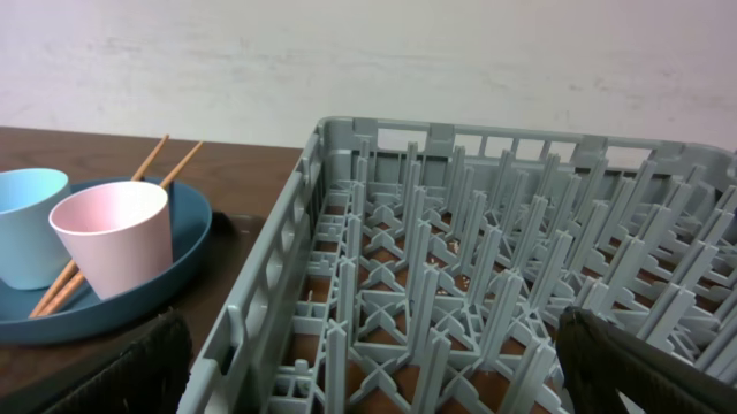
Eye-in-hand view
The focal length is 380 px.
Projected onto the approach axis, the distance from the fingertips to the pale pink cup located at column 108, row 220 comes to 197 mm.
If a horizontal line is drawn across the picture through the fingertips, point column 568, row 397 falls below it.
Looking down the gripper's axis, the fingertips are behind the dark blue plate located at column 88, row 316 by 122 mm.
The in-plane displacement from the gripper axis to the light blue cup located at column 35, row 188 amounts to 281 mm to the left and 46 mm down.
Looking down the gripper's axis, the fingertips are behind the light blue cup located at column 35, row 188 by 217 mm.
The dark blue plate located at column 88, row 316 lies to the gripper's left.
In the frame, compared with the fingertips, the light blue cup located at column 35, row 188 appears higher.
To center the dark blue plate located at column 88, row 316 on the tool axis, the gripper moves 187 mm to the left and 101 mm down.
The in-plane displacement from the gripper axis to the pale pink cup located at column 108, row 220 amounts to 211 mm to the left and 66 mm down.
